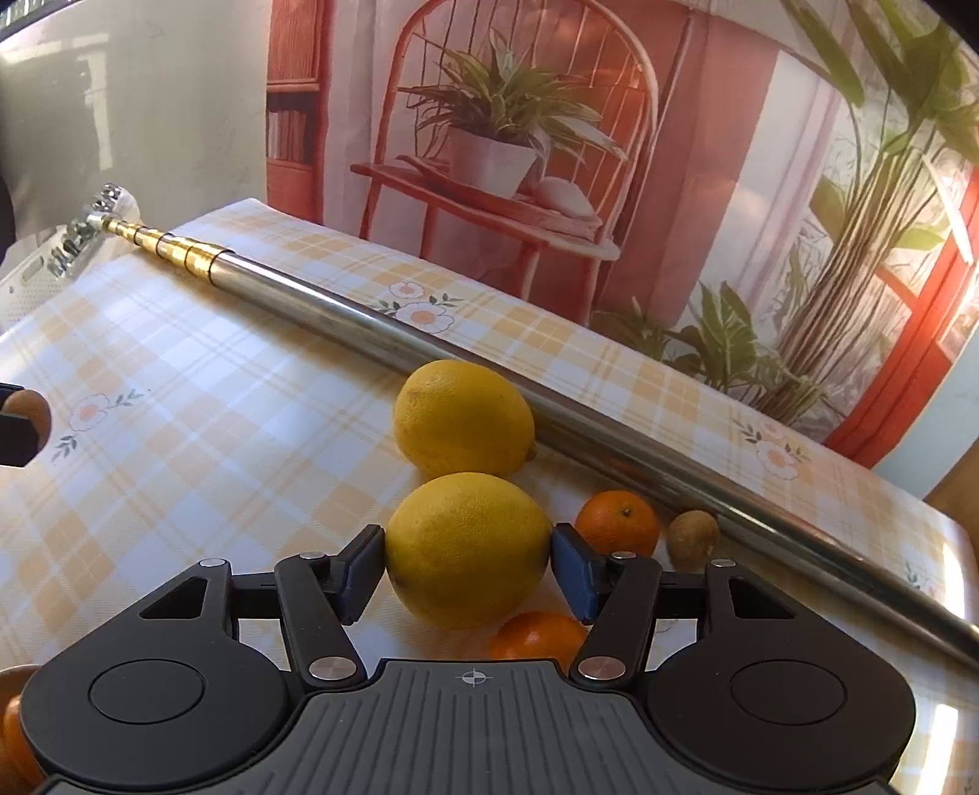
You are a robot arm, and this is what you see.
### A helper must lay a rope straight from the camera to one object. Which requires the longest rope, the small orange near x=613, y=520 or the lemon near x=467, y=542?
The small orange.

### Counting pixel columns from the left edge, does the brown fruit near x=691, y=534 sit in a higher-numbered column than the lemon?
Yes.

### To slide the brown fruit near x=691, y=534 until it touches the lemon, which way, right or left, must the brown fruit near x=691, y=534 be pushed as seen in the image?
Left.

### If an editor dragged the two together until they overlapped, respecting occlusion by depth, which of the brown fruit near x=691, y=534 or the lemon would stay fully visible?
The lemon.

